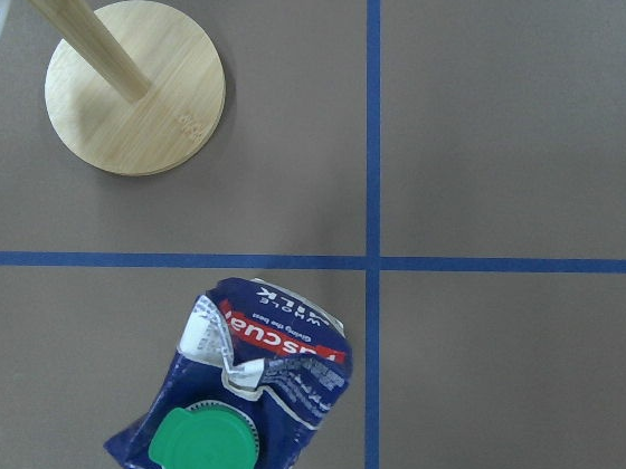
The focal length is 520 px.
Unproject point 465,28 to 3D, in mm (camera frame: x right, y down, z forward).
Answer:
(113, -153, 386)

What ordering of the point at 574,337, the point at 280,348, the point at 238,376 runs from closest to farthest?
the point at 238,376 < the point at 280,348 < the point at 574,337

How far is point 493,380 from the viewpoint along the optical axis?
36.5 centimetres

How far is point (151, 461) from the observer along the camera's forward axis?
176 millimetres

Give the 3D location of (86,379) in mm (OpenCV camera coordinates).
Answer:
(-160, 102, 366)

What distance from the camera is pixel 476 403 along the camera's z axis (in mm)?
364

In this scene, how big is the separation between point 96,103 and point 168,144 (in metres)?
0.059

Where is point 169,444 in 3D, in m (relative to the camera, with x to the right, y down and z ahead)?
(-0.048, 0.070, 0.171)

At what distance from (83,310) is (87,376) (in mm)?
47

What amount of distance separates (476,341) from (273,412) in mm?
229

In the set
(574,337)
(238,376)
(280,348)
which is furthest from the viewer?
(574,337)

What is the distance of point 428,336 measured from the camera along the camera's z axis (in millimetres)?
368

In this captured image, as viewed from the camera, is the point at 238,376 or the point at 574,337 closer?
the point at 238,376

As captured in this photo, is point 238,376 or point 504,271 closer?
point 238,376

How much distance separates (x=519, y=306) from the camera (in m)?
0.370

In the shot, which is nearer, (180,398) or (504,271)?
(180,398)

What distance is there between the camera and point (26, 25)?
15.29 inches

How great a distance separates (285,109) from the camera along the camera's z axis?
38.2cm

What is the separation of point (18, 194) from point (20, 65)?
0.096 m

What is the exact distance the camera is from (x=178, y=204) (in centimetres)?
37.6

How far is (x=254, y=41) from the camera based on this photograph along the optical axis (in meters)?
0.386

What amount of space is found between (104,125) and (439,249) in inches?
9.97

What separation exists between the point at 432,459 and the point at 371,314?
10.9 cm
